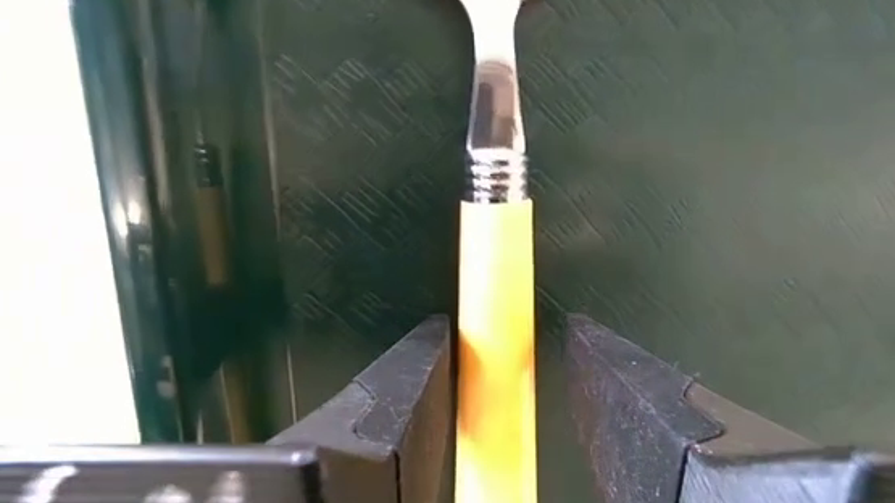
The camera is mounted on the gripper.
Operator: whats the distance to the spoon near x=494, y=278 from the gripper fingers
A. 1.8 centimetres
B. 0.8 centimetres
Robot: A.
